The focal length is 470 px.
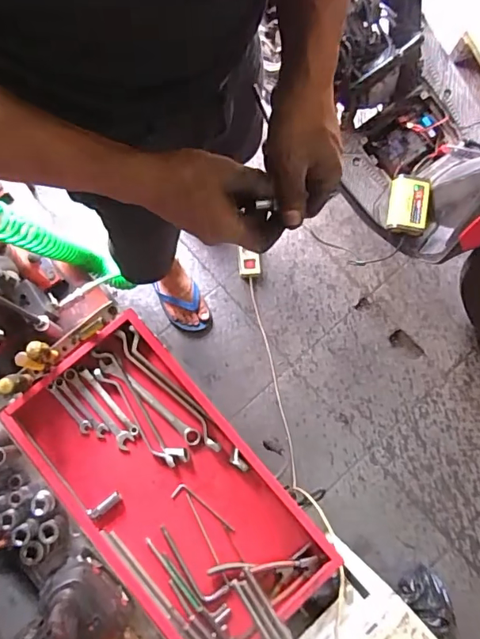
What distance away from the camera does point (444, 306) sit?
1367 mm

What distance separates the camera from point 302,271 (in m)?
1.347

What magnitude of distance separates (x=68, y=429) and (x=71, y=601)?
0.239 meters

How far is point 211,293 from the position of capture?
1.299 m

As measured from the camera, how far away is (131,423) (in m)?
0.732

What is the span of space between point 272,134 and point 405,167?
84.4 centimetres

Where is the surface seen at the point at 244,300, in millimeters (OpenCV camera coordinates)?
(9, -56, 1309)

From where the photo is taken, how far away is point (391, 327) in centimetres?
134.5

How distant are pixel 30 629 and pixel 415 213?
0.989 meters

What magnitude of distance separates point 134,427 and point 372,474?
2.539ft

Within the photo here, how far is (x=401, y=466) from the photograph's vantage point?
1.281 m

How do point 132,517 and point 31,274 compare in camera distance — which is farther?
point 31,274

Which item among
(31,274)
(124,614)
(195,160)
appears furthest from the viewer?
(31,274)

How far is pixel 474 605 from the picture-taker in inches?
48.35

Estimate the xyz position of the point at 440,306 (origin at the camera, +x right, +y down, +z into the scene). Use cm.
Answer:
(55.6, -3.9, 136.3)

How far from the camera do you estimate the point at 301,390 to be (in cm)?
128.9

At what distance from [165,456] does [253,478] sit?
0.139m

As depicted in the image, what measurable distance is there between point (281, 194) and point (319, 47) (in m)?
0.119

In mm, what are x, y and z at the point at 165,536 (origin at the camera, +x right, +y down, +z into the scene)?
(-114, 326, 711)

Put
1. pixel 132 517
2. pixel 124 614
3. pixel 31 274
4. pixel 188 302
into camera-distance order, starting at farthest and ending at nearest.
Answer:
pixel 188 302 > pixel 31 274 > pixel 132 517 > pixel 124 614

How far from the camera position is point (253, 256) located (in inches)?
51.23

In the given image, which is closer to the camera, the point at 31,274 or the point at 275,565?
the point at 275,565

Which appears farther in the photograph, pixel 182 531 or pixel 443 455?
pixel 443 455
